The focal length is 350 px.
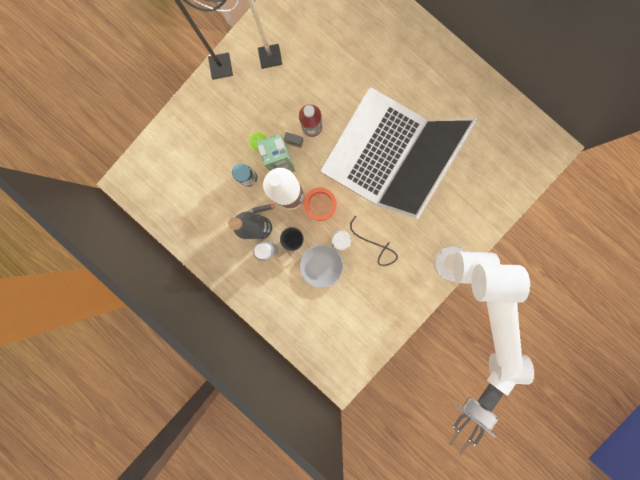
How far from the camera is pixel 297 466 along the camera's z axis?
2.077 meters

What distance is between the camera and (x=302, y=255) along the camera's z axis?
113.1 centimetres

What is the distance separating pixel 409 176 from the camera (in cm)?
104.3

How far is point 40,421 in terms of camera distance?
2.143 metres

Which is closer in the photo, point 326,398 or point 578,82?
point 578,82

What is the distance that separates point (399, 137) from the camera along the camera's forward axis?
1.104 metres

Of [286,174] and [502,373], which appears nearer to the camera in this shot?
[286,174]

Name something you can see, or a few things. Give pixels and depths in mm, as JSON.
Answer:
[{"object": "can", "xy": [265, 250], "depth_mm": 1000}, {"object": "bottle", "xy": [310, 120], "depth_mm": 1012}]

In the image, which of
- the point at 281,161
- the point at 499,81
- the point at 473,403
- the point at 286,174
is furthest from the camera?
the point at 499,81

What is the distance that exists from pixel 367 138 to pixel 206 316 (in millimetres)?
736

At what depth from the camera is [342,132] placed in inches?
43.86

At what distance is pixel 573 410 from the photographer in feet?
6.595

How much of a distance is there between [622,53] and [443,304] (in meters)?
1.492

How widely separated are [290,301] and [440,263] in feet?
1.603

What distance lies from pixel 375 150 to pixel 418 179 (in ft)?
0.615

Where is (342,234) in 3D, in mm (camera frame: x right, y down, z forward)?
(65, -15, 1026)

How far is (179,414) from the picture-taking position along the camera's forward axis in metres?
1.618

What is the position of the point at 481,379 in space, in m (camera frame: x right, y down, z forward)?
(0.943, 0.817, 2.032)
